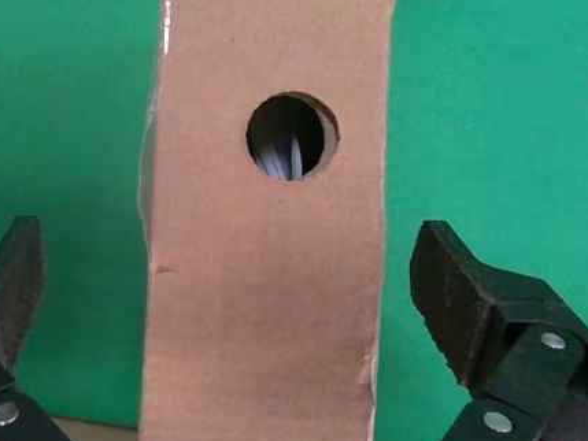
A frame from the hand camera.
- The spot at (522, 125) closer than the spot at (322, 149)? Return a boolean.
- false
- Find the distance between the spot at (424, 188) and the camera. Report lengths in centimetres.
- 35.2 cm
- Work out how far the spot at (228, 22) is from the camera's viewpoint. Report lengths in centimetres.
- 12.5 cm
- distance from camera to the spot at (182, 134), in centimetres?
- 12.3 cm
- Where along the depth axis is the spot at (374, 99), counting from the camera, in centimetres?
- 13.0 cm
- Depth estimate for the spot at (426, 393), please. Report lengths in centimetres.
- 35.4 cm
